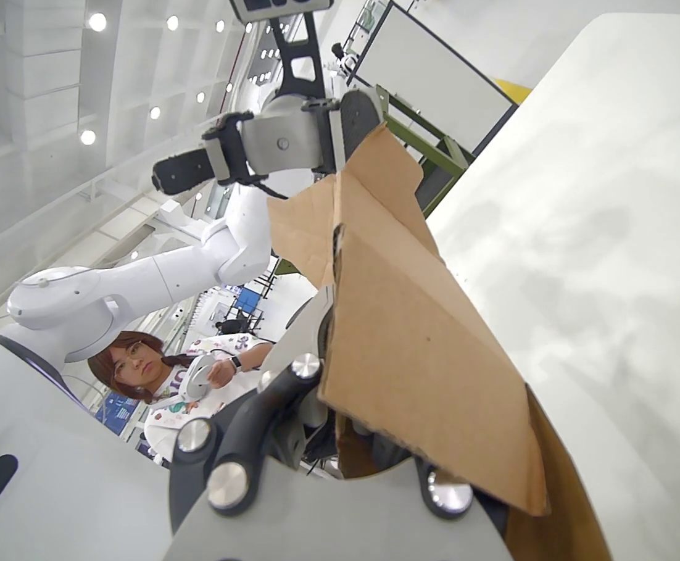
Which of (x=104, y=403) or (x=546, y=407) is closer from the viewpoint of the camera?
(x=546, y=407)

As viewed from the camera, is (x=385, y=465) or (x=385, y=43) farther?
(x=385, y=43)

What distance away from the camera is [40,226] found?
4.203 m

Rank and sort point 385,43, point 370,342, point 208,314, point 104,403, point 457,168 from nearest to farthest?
point 370,342, point 457,168, point 385,43, point 104,403, point 208,314

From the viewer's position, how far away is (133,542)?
0.339 metres

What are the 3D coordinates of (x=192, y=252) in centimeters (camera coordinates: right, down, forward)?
(-25.6, -4.8, 51.5)

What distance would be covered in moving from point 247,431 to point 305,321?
0.142 ft

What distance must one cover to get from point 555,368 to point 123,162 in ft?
22.290

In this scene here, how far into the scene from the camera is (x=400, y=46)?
1233 millimetres

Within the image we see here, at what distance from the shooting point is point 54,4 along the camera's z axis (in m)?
3.070

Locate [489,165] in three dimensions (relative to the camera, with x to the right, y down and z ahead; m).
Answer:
(0.235, -0.183, 0.450)

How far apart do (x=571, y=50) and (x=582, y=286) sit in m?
0.366

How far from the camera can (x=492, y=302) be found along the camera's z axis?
333mm

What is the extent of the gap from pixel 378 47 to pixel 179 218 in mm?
5471

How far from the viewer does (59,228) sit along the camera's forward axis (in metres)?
4.538

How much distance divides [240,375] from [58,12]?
16.793 feet

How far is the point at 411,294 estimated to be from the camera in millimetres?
83

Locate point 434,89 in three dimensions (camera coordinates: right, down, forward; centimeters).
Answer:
(38.9, -79.9, 119.5)

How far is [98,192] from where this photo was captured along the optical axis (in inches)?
197.45

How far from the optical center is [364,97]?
0.175 m

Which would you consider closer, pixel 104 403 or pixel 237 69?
pixel 104 403

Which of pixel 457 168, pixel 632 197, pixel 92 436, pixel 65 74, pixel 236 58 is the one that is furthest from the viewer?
pixel 236 58

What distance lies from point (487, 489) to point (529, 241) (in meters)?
0.326
